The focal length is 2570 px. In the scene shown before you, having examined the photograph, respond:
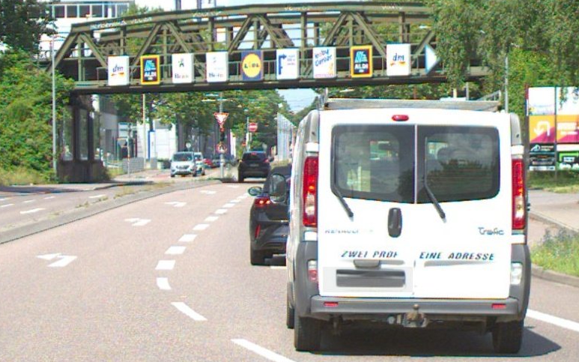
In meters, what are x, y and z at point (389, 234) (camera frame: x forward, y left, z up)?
(19.57, -0.76, -0.41)

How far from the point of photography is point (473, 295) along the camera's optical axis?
19.6m

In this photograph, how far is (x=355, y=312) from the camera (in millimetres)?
19514

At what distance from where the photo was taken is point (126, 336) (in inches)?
902

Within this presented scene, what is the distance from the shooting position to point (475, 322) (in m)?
19.5

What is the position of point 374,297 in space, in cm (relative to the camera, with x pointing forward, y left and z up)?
(1950, -64, -87)

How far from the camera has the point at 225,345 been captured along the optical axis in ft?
71.6

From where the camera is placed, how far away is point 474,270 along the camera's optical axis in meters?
19.6

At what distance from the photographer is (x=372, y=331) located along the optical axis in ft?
66.2

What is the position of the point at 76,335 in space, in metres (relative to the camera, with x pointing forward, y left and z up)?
(22.87, 1.90, -1.37)

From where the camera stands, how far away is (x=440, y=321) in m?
19.5

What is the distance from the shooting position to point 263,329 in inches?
943
